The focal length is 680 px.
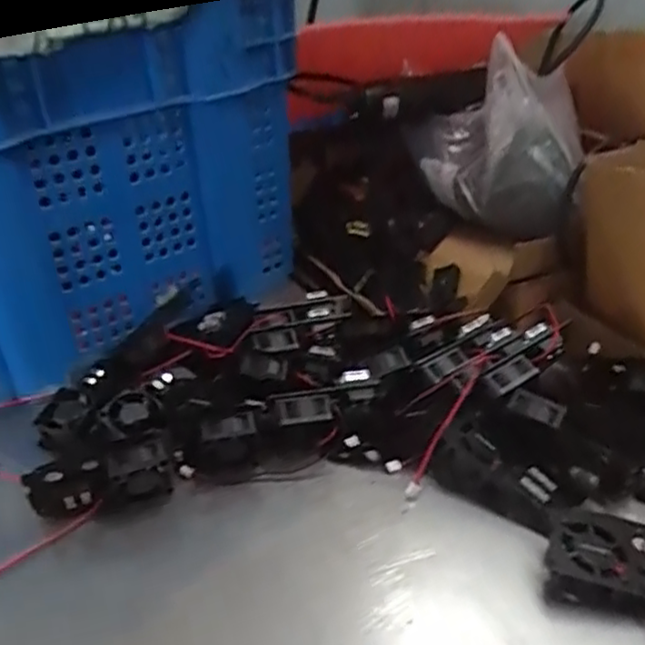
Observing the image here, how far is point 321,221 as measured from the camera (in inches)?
27.08

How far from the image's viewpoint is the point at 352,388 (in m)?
0.492

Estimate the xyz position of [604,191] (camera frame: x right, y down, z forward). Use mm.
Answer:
(215, -100, 522)

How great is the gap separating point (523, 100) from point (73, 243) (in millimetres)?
371

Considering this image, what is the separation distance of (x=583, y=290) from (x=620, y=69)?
0.190 meters

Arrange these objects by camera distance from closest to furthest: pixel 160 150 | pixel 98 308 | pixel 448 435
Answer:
1. pixel 448 435
2. pixel 160 150
3. pixel 98 308

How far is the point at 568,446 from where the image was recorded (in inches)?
17.84

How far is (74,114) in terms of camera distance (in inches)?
17.97

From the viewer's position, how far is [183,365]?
56.1cm

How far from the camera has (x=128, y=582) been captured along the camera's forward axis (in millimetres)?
455

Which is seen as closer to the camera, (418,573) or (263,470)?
(418,573)

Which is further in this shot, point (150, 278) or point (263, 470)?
point (150, 278)

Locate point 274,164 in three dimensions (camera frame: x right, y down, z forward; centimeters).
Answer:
(-4.1, -13.5, 58.4)

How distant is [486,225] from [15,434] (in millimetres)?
436

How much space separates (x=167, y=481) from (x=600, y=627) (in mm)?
284

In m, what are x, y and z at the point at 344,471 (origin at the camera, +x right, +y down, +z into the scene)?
(0.016, 0.106, 0.485)

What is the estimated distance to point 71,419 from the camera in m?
0.516

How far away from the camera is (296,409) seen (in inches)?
18.91

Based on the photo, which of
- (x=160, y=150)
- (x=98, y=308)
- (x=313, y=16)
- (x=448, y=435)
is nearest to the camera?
(x=448, y=435)

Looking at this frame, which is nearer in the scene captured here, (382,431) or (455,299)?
(382,431)

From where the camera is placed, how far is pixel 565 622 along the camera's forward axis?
1.263 feet

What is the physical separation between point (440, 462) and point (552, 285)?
21.0 centimetres

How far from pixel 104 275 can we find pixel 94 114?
15.8 centimetres
